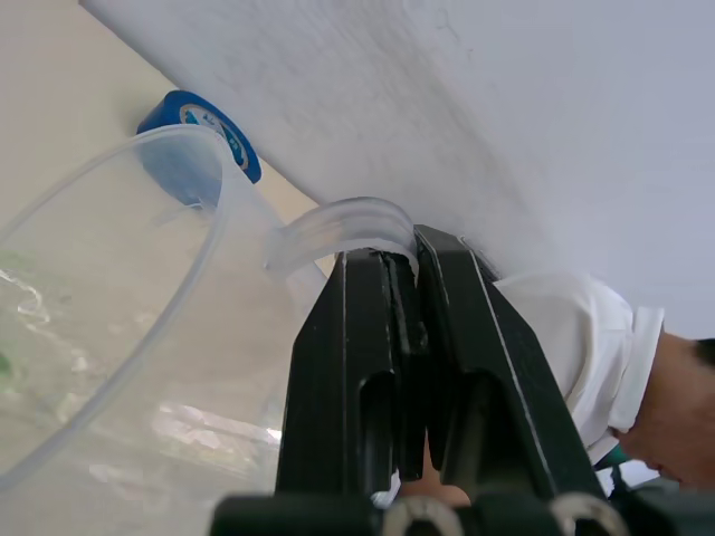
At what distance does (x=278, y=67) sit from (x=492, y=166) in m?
0.355

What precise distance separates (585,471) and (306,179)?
62.6 centimetres

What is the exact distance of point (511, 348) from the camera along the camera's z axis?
2.49 inches

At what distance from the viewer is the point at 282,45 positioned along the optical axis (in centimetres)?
51.5

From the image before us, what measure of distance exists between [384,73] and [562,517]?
22.46 inches

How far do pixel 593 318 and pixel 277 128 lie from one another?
1.589 feet

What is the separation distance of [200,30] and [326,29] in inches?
5.66

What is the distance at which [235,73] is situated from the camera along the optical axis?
532 mm

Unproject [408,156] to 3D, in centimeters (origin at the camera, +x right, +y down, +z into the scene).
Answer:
(7.4, -15.9, 65.1)

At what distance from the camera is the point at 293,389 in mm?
63

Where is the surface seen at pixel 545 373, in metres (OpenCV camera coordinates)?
(0.027, 0.016, 0.063)

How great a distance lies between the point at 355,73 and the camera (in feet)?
1.804

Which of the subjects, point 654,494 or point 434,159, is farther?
point 434,159

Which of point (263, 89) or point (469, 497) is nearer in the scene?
point (469, 497)

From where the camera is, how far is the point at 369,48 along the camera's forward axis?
53.0cm

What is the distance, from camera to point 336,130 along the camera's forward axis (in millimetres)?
604

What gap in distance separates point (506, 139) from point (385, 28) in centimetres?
24.7

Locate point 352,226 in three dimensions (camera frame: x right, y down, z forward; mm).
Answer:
(-1, -7, 84)

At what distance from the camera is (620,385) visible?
57.1 cm

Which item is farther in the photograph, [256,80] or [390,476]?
[256,80]

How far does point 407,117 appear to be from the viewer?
23.81 inches
